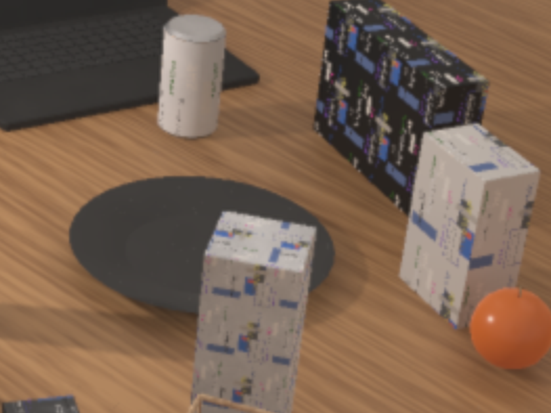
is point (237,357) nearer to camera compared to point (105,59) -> yes
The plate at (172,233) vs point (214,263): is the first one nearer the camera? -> no
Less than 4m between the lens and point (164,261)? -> yes
